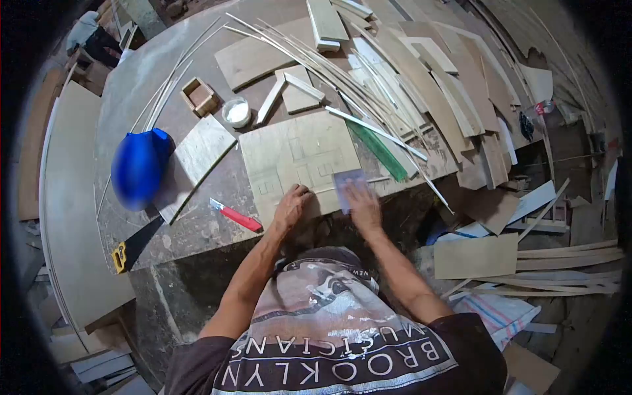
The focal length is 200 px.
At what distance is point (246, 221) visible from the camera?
0.558 metres

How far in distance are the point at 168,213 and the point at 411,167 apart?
2.723ft

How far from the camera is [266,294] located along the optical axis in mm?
310

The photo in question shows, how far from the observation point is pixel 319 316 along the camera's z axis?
261mm

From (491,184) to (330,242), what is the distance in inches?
38.95

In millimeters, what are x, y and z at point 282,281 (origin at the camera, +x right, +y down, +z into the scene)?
(-78, 157, 379)

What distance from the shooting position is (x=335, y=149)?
602mm

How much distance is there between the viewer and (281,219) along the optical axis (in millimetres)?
501

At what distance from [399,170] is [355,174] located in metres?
0.153

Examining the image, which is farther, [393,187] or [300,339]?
[393,187]

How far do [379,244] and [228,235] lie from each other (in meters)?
0.440

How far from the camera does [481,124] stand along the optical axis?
608 mm

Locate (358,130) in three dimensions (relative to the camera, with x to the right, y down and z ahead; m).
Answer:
(0.117, -0.230, 0.613)

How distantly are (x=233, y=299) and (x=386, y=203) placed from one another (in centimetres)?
134.3

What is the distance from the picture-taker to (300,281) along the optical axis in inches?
14.29

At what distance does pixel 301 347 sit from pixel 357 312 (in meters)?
0.091

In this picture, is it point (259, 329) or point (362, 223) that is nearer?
point (259, 329)

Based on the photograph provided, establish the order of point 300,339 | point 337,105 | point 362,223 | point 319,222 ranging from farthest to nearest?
point 319,222
point 337,105
point 362,223
point 300,339

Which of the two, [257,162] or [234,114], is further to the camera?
[234,114]

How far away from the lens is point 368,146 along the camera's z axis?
0.619 m

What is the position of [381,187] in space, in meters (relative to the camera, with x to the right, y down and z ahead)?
(0.189, -0.047, 0.626)

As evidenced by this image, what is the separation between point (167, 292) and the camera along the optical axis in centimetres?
130.5

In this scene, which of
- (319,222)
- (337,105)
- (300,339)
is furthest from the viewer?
(319,222)
